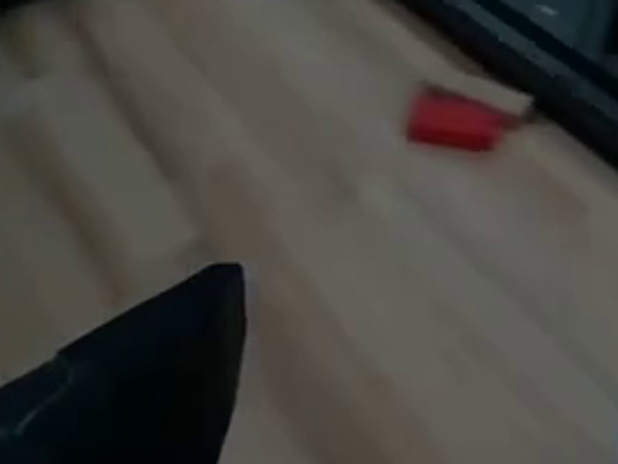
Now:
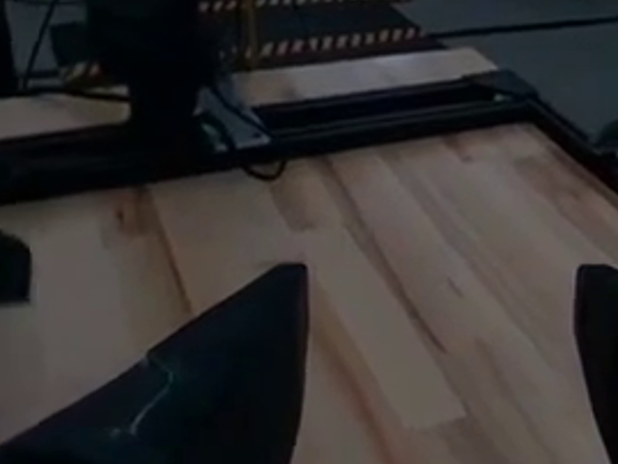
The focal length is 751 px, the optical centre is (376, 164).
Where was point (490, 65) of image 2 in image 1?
out of view
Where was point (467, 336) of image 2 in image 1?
[206, 158]
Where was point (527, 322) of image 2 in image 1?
[268, 133]
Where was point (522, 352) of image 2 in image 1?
[261, 164]
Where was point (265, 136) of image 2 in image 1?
out of view
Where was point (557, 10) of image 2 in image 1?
out of view
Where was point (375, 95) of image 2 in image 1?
out of view
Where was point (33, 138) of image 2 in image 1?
out of view
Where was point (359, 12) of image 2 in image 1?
out of view
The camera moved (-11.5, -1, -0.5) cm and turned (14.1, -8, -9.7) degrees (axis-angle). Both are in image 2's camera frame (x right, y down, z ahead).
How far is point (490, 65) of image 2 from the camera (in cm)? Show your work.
In image 1: out of view, so can't triangulate
Depth ≈ 87.1 cm
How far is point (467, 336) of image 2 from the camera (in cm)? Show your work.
In image 1: (206, 158)
Lens distortion: small
Without the rotation = (206, 158) rotated by (-14.1, 8, 9.7) degrees = (298, 324)
Parallax in x = 298 - 467 = -169 px
Pixels from centre = 298 - 376 = -78 px
Depth = (focal length · move right - pixels from centre · move ahead) / parallax = (751 · (-11.5) - (-78) · (-0.5)) / (-169) = (-8636.5 - 39) / (-169) = -8675.5 / (-169) = 51.3 cm
